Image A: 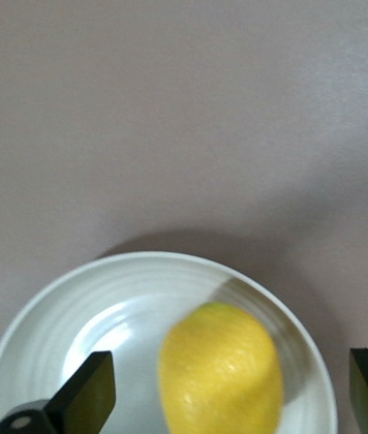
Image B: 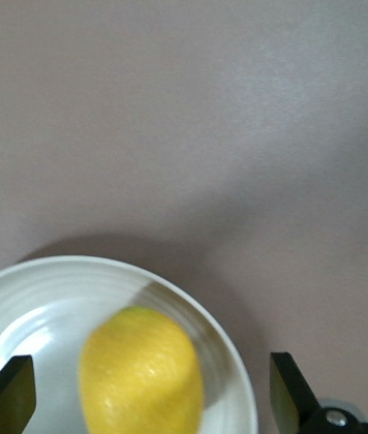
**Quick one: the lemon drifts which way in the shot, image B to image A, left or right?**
Right.

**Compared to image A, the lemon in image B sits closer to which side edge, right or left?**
Left.

